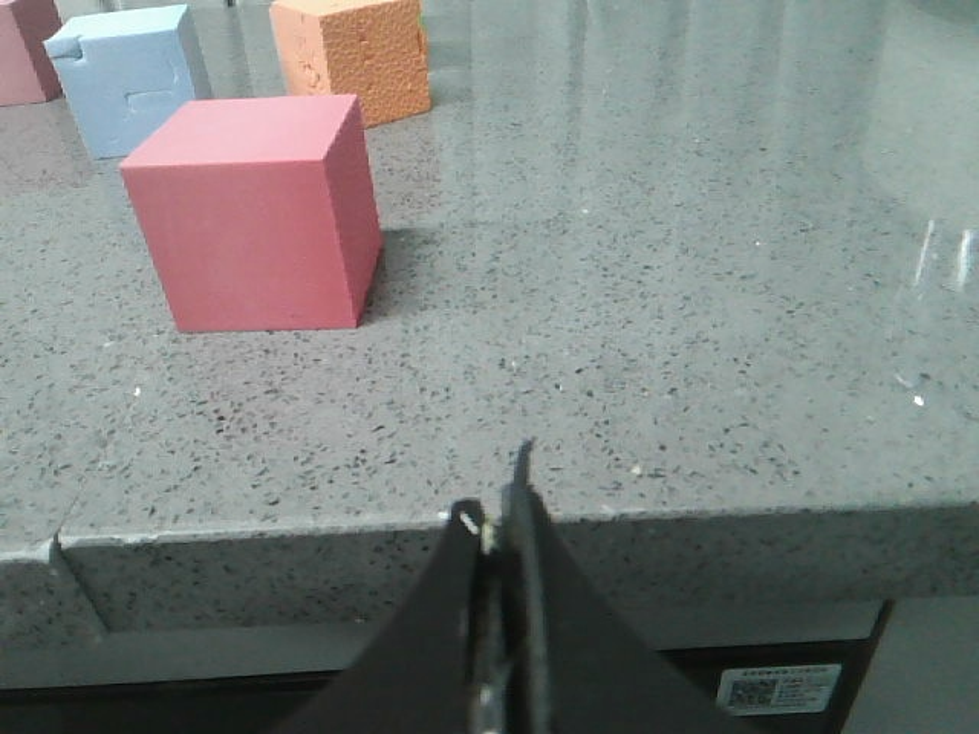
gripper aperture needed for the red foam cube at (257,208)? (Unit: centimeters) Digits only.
8.3
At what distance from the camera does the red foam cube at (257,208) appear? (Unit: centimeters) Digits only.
23.0
